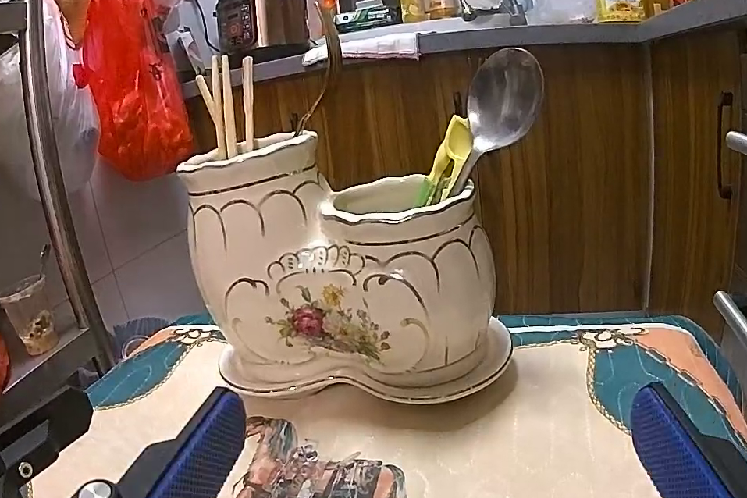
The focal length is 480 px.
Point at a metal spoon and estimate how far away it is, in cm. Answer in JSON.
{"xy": [506, 91], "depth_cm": 21.5}
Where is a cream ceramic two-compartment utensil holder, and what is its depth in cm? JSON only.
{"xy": [363, 288], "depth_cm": 22.6}
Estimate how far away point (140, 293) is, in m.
1.022
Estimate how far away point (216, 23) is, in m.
1.146
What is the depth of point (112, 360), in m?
0.542
